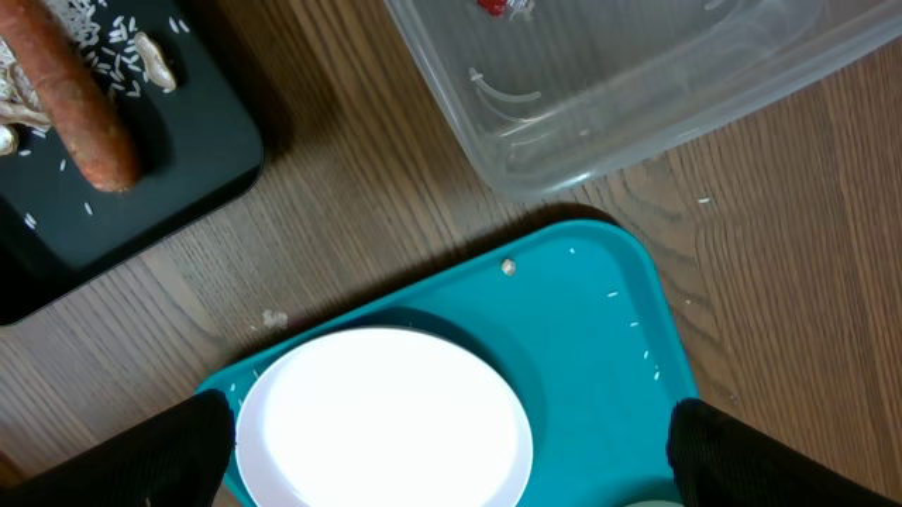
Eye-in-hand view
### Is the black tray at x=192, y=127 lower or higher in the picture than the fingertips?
higher

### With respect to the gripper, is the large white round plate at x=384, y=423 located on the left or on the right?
left

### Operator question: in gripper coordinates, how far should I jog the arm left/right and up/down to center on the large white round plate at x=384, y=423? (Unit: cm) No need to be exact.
4 cm to the left, 16 cm down

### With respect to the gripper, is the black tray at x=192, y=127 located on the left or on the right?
left

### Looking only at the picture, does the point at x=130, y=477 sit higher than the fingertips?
no

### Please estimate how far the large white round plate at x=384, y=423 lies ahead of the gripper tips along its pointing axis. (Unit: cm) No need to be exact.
15 cm

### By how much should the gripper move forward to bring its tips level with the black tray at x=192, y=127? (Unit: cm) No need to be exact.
17 cm

